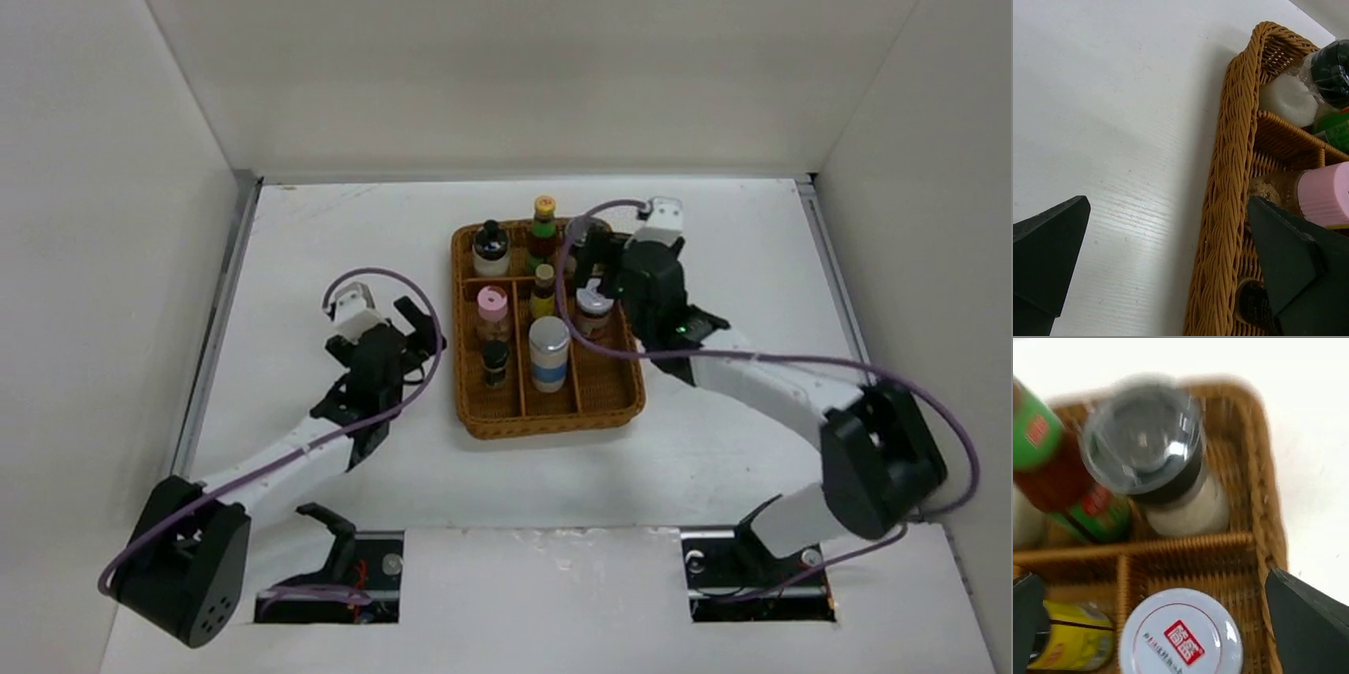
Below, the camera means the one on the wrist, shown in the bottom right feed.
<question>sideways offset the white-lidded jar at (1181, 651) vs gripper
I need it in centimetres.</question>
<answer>1.2 cm right</answer>
